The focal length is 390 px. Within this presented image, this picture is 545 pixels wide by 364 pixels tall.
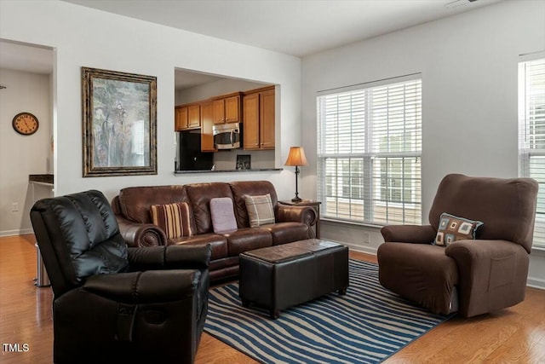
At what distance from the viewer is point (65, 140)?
373 cm

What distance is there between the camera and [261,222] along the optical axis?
14.9 feet

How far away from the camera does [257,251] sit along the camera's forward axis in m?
3.26

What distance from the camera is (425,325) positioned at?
2828mm

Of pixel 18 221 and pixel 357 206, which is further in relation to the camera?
pixel 18 221

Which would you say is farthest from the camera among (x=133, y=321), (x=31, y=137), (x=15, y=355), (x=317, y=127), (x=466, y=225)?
(x=31, y=137)

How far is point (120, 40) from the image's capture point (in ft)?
13.3

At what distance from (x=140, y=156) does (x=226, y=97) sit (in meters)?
2.57

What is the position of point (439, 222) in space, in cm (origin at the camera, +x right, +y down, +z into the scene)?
(151, 36, 354)

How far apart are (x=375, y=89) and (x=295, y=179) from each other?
1.68m

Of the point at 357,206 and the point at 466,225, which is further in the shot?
the point at 357,206

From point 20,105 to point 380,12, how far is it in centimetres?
589

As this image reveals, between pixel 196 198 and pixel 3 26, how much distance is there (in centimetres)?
231

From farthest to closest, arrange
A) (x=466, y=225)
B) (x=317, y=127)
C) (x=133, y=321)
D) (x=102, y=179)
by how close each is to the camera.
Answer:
(x=317, y=127), (x=102, y=179), (x=466, y=225), (x=133, y=321)

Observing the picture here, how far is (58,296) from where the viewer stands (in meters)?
2.09

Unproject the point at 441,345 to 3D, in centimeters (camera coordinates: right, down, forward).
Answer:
(109, 105, 253)

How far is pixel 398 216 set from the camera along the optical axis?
4.71 meters

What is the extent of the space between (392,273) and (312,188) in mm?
2537

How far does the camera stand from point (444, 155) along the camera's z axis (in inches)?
168

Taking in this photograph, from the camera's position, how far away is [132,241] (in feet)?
10.6

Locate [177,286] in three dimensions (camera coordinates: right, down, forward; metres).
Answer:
(-0.48, 0.53, 1.98)

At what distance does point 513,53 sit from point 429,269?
2.33m
